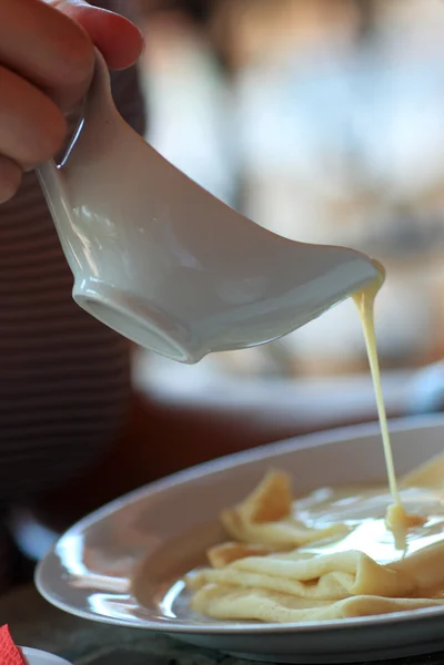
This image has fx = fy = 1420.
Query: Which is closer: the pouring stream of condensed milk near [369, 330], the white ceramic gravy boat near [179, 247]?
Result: the white ceramic gravy boat
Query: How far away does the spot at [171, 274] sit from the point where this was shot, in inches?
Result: approximately 16.3 inches
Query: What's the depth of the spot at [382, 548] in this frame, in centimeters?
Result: approximately 45.3 centimeters
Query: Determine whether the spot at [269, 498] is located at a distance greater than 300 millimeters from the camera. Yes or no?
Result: yes
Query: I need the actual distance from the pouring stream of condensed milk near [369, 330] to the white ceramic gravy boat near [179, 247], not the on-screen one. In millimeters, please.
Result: approximately 98 millimeters
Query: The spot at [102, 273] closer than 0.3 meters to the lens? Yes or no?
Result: no
